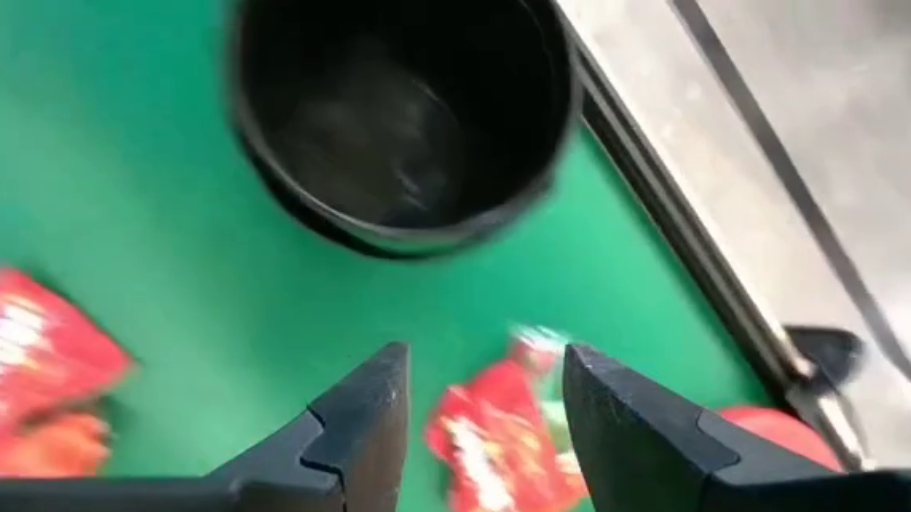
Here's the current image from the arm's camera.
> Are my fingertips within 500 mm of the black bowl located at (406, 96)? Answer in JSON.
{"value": true}
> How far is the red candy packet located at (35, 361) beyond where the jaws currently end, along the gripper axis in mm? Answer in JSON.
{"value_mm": 124}
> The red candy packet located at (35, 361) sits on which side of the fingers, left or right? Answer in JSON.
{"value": "left"}
